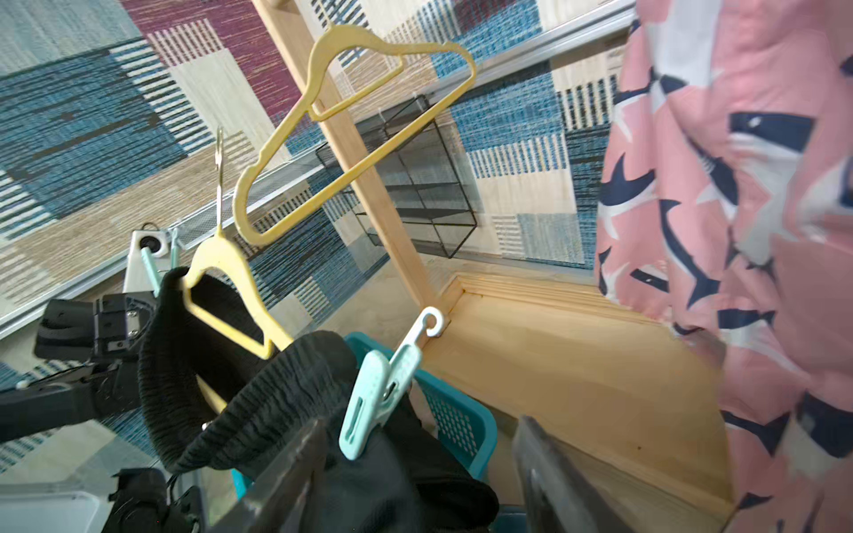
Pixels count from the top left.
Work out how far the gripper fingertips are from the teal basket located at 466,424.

Distance is 31.6 cm.

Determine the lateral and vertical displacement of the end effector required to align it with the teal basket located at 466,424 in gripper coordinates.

Shift 5.4 cm right and 24.7 cm down.

